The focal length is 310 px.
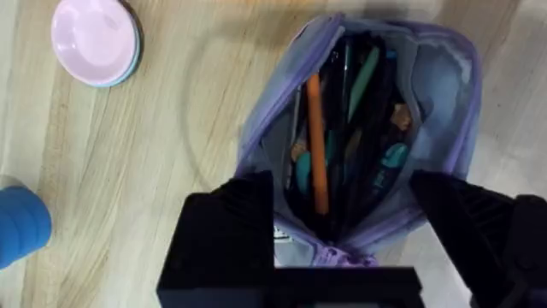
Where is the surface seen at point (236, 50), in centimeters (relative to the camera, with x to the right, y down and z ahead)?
(-3.0, -9.3, 27.1)

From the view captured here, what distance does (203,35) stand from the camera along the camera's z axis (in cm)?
27.3

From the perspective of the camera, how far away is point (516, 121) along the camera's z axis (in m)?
0.250

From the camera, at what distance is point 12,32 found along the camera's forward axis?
29.9 cm

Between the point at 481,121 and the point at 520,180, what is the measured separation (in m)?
0.061

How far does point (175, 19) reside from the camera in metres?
0.274

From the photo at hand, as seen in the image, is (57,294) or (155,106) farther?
(57,294)

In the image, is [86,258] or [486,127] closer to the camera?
[486,127]

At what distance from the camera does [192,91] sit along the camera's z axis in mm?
284

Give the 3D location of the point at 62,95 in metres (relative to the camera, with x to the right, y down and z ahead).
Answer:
(-0.204, -0.060, 0.304)

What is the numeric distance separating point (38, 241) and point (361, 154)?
0.336 meters

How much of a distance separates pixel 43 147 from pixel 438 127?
0.360m

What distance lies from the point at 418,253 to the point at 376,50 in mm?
183

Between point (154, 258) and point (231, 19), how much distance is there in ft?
0.810

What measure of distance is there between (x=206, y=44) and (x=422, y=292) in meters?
0.298

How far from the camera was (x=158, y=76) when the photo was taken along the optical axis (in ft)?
0.938

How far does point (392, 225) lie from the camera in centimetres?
20.5

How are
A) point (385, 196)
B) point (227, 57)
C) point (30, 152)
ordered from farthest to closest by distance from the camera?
1. point (30, 152)
2. point (227, 57)
3. point (385, 196)

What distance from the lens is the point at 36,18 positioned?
29.3 centimetres

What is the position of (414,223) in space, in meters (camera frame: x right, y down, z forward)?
(0.090, 0.042, 0.195)

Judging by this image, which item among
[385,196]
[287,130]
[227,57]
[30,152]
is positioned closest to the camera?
[385,196]

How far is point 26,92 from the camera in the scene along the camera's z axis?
0.309 metres

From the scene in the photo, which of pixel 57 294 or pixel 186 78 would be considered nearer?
pixel 186 78
